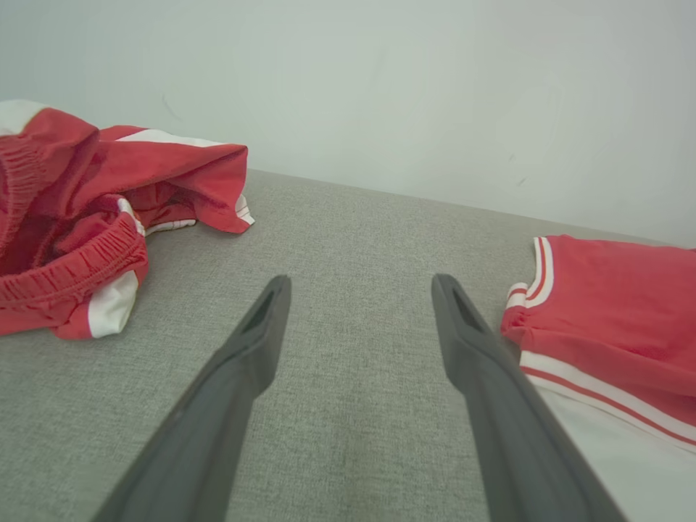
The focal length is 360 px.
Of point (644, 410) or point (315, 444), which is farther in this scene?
point (644, 410)

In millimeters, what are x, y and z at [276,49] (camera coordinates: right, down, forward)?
(-100, -299, 503)

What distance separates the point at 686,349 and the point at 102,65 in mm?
759

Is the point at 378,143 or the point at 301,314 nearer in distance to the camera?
the point at 301,314

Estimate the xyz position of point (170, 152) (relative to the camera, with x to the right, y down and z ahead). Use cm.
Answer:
(-12.0, -7.4, 24.2)

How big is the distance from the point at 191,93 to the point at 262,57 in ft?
0.408

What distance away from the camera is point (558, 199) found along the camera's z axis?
1.903ft

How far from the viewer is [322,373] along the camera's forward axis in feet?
0.622

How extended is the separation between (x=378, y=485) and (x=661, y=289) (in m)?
0.263

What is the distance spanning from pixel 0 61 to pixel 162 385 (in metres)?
0.683

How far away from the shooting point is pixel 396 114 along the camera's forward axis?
534 millimetres

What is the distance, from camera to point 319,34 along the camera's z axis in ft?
1.610

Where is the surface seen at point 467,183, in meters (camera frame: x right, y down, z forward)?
(0.201, -0.129, 0.578)

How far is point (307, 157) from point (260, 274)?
0.371m

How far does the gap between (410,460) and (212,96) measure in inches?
22.25

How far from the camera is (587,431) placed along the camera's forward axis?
0.175m

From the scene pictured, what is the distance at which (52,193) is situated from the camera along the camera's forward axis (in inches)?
7.78

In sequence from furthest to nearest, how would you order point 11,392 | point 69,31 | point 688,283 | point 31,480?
point 69,31, point 688,283, point 11,392, point 31,480

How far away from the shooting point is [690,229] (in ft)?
1.926

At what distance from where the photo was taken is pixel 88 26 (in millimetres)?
504

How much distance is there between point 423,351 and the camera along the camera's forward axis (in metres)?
0.208

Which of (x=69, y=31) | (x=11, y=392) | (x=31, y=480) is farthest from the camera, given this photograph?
(x=69, y=31)
